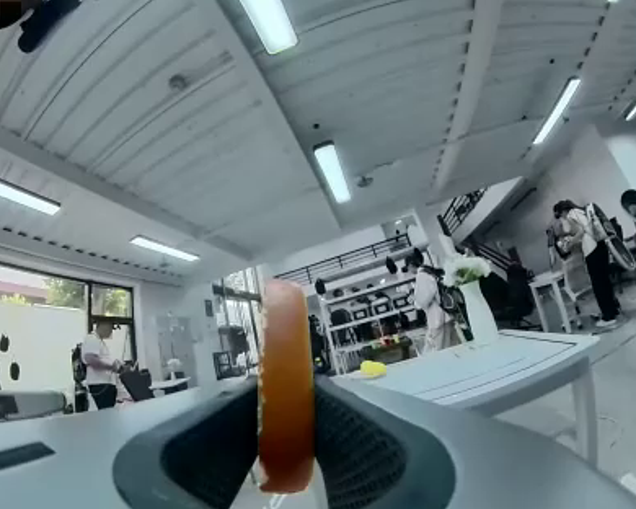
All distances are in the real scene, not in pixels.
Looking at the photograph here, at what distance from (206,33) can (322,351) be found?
439.7 cm

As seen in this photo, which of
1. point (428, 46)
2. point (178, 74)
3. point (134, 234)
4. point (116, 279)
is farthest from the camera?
point (116, 279)

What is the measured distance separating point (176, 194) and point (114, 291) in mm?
2789

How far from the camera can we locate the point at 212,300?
529.4 cm

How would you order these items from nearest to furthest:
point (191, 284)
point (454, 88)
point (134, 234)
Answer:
1. point (454, 88)
2. point (134, 234)
3. point (191, 284)

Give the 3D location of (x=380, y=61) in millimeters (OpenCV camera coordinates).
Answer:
(590, -1681, 1839)

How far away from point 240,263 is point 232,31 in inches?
165.52

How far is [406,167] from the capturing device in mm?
3539

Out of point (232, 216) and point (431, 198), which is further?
point (431, 198)

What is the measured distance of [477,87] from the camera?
210.0cm

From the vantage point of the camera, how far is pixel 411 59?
6.122 ft

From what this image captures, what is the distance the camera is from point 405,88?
2.181m

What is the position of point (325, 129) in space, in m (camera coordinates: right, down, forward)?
(0.099, -1.323, 2.468)

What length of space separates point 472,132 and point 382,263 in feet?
7.559

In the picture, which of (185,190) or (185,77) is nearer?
(185,77)

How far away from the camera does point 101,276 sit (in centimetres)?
343.3

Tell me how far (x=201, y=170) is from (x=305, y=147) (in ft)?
3.913

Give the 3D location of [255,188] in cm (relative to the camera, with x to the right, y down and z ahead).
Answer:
(-79.4, -85.4, 302.9)

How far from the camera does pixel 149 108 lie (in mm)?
1556

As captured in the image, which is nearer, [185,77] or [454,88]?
[185,77]

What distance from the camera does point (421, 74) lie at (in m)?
2.040

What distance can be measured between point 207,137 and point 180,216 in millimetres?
1437

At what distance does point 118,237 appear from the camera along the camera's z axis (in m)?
2.997
